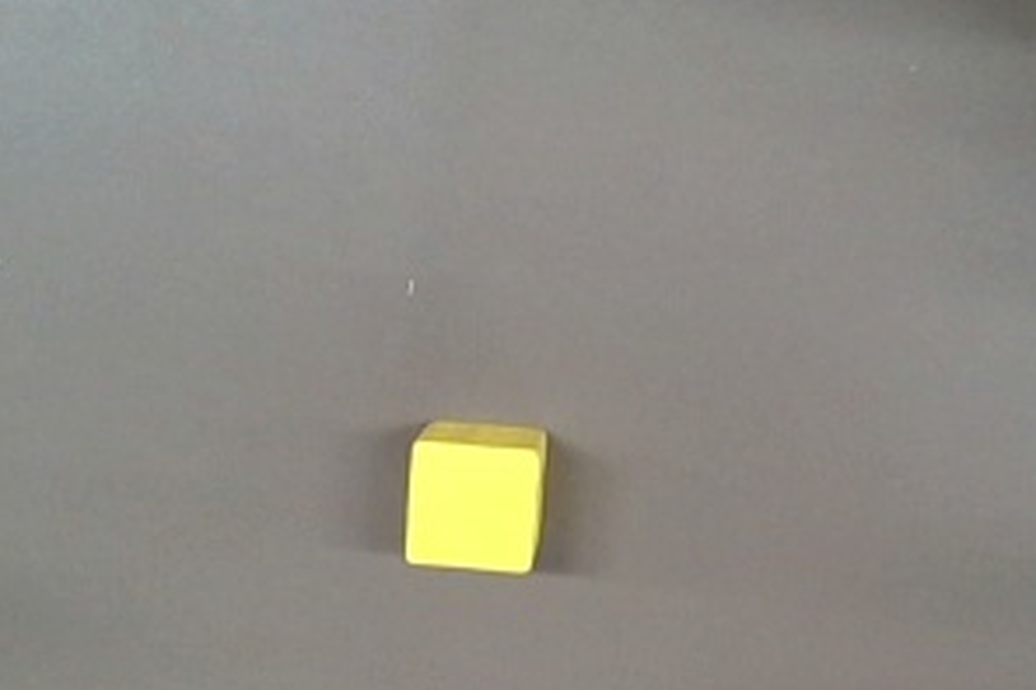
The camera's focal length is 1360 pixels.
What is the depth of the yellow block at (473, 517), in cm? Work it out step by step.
Physical size ≈ 5.8 cm
Endpoints: (470, 570), (481, 423)
Size in the image = sqrt((481 - 470)^2 + (570 - 423)^2) = 147 px
Depth = focal length * physical size / size in the image = 1360 * 5.8 / 147 = 53.7 cm
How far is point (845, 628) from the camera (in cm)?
57.9
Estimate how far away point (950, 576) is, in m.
0.573
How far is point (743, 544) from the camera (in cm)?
57.3
